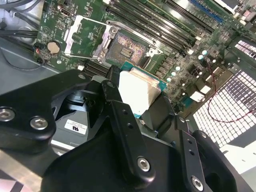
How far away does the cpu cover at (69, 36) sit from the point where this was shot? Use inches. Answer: 8.4 in
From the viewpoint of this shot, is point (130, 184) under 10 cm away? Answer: Yes
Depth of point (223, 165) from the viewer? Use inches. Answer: 3.6 in
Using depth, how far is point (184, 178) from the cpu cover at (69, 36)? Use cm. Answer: 21.1 cm
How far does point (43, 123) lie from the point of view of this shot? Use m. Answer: 0.061 m
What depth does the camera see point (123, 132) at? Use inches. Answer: 2.8 in
